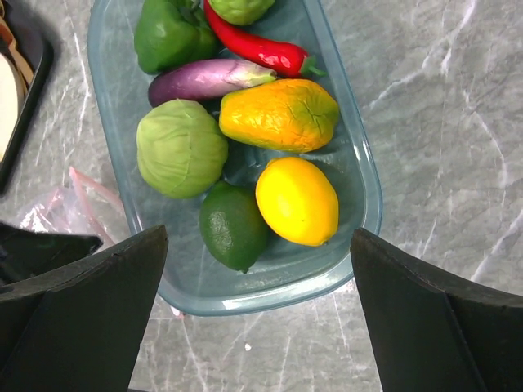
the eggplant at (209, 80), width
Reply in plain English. I'd estimate 37 mm.
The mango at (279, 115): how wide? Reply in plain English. My estimate is 60 mm.
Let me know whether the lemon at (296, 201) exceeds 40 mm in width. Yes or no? Yes.
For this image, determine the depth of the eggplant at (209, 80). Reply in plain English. I'd say 312 mm.
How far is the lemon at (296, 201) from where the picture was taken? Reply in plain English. The lemon at (296, 201) sits about 266 mm away.
